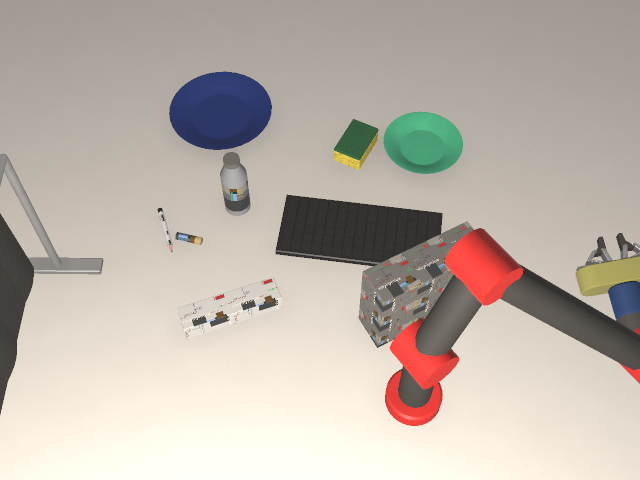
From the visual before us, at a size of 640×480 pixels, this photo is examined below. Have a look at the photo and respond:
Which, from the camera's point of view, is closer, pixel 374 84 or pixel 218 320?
pixel 218 320

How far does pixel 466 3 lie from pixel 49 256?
1.084 meters

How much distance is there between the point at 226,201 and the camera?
1582 mm

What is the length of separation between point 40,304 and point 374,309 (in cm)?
60.5

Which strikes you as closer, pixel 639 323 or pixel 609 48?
pixel 639 323

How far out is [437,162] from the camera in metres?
1.672

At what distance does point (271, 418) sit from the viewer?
4.577 feet

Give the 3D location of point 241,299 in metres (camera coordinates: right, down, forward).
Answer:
(-0.137, 0.104, 1.470)

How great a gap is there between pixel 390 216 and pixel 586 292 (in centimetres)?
38.6

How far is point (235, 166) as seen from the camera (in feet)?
4.912

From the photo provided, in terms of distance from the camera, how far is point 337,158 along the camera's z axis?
167.0 cm

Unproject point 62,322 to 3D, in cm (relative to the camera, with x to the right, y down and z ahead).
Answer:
(-45.6, 14.6, 148.9)

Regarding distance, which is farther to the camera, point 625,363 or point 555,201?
point 555,201

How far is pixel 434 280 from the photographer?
1354mm

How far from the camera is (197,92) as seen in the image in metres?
1.763

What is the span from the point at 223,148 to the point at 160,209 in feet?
0.585

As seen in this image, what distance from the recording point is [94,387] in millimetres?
1424
